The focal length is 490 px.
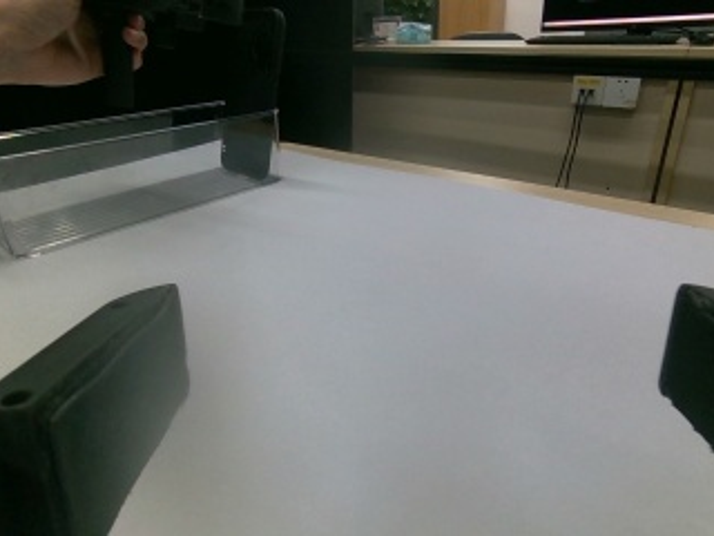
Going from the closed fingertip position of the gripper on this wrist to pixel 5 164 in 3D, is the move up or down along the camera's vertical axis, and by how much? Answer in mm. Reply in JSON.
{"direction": "up", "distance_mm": 77}

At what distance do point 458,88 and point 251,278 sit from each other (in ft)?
4.72

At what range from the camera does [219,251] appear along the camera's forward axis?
368 millimetres

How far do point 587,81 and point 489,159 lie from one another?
0.38m

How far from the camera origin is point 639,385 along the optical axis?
215mm

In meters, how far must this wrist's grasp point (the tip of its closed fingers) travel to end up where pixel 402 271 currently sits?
0.21

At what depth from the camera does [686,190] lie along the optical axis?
131.8 cm

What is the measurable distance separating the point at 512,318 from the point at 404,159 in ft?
5.25

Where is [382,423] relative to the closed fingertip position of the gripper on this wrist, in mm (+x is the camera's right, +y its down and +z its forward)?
(-3, 59, 93)

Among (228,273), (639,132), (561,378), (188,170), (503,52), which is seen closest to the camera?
(561,378)

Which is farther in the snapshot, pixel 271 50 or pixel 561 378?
pixel 271 50

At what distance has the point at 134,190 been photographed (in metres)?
0.41

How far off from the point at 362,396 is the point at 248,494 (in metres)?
0.07

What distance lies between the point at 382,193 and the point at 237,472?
1.074 feet

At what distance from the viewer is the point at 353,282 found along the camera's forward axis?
31.5 centimetres

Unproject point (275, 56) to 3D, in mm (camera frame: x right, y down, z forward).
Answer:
(-79, -205, 473)

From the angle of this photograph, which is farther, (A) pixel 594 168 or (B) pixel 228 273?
(A) pixel 594 168

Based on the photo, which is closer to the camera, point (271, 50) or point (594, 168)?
point (271, 50)

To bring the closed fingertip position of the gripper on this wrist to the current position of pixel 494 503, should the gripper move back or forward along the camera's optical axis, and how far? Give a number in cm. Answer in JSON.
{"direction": "forward", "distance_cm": 5.5}

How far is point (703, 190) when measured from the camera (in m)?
1.29

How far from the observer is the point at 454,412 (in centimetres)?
20.7

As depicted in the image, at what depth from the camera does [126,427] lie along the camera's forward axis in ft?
0.23

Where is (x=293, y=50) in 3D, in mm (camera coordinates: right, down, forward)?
(-183, -633, 1414)

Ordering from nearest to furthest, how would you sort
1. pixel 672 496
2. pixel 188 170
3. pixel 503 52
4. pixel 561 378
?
1. pixel 672 496
2. pixel 561 378
3. pixel 188 170
4. pixel 503 52

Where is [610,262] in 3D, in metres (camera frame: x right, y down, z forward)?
(0.171, -0.004, 0.319)

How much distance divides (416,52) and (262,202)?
96.1 centimetres

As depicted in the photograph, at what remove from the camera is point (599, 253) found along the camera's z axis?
0.33 meters
